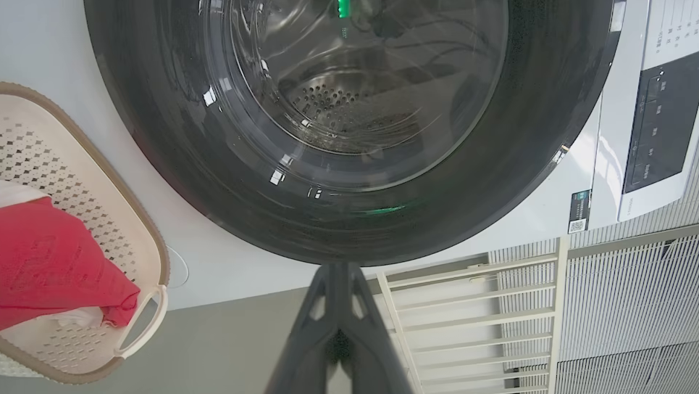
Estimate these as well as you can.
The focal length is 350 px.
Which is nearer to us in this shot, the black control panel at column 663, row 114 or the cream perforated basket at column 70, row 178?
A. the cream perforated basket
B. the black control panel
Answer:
B. the black control panel
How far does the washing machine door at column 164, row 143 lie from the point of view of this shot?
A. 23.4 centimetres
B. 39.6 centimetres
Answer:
B. 39.6 centimetres
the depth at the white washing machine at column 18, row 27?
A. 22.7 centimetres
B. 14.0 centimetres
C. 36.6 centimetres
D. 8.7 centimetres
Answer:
C. 36.6 centimetres
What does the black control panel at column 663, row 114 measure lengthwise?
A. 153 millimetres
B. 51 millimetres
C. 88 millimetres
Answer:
A. 153 millimetres
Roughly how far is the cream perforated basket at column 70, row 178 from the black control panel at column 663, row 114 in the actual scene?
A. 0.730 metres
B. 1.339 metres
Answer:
A. 0.730 metres
